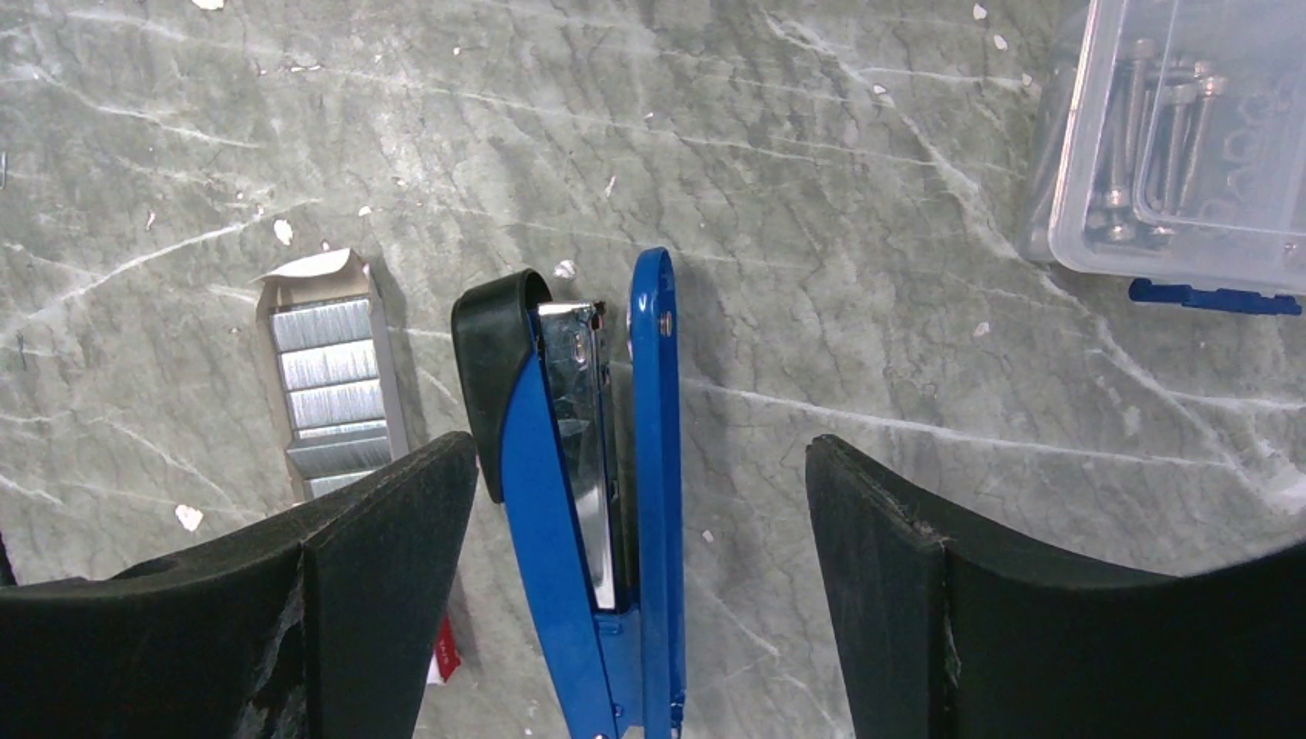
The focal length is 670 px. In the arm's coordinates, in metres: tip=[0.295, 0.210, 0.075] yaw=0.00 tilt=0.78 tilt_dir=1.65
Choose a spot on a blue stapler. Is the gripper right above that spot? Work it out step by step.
Blue stapler: pixel (596, 531)
Spot straight below the gripper: (653, 425)
Gap right in the picture ~ -0.018 m
Gap up in the picture ~ -0.035 m
Picture right, in the arm's axes = (cos(yaw), sin(yaw)) = (cos(0.00), sin(0.00)) = (1.000, 0.000)
Picture up, in the arm's axes = (-sin(yaw), cos(yaw)) = (0.000, 1.000)
Move = gap right * picture right + gap up * picture up = -0.018 * (1.000, 0.000) + (-0.035) * (0.000, 1.000) = (-0.018, -0.035) m
Target = tip + move = (0.295, 0.210) + (-0.018, -0.035) = (0.277, 0.175) m
Distance to move = sqrt((-0.018)**2 + (-0.035)**2) = 0.039 m
Lined up (within 0.02 m)? 0.039 >= 0.02, so no
